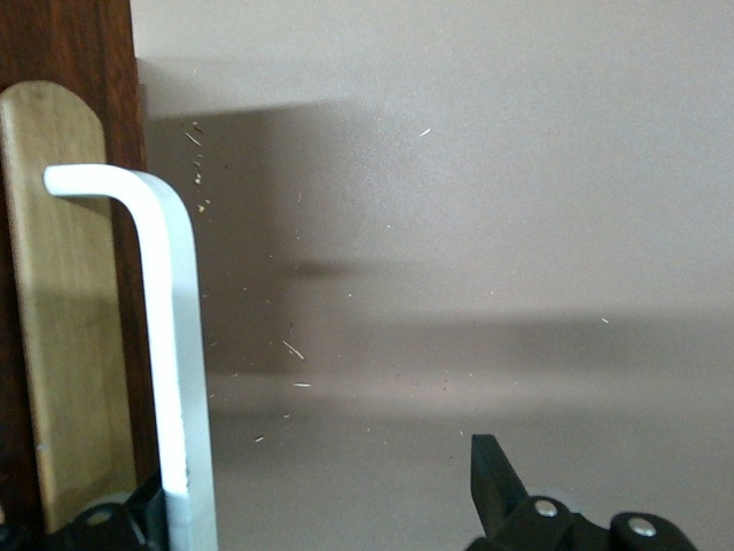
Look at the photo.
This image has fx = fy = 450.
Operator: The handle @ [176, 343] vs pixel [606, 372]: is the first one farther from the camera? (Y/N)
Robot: N.
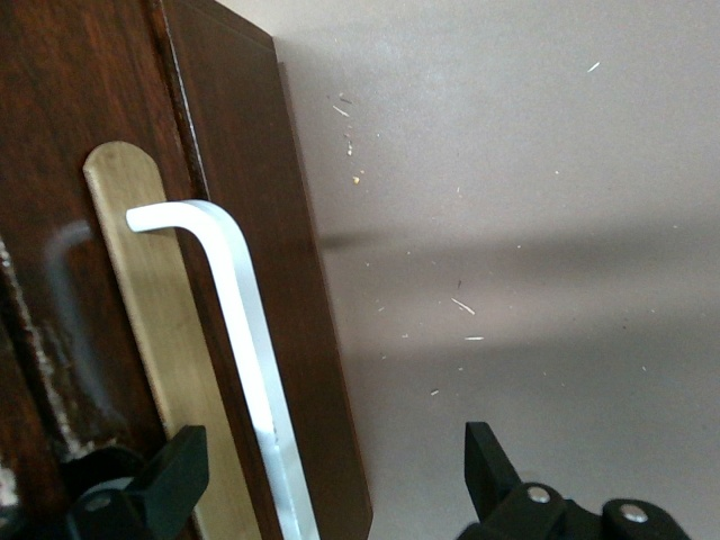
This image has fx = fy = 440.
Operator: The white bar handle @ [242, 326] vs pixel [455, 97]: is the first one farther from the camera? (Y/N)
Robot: N.
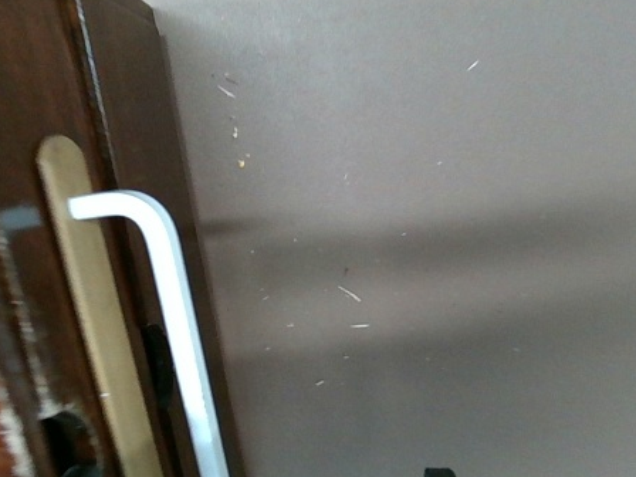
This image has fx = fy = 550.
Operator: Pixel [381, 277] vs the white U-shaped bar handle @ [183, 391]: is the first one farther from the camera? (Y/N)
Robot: Y.
